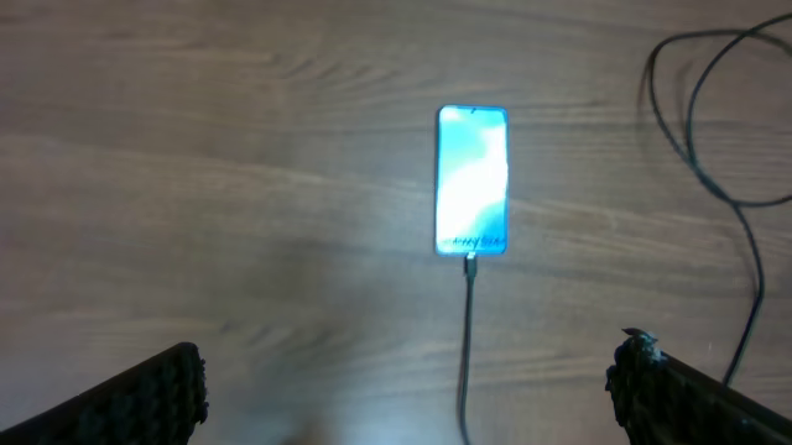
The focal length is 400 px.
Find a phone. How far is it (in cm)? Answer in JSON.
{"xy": [472, 214], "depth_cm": 42.6}
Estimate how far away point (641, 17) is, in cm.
46.5
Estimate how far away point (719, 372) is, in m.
0.448
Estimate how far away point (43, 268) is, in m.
0.393
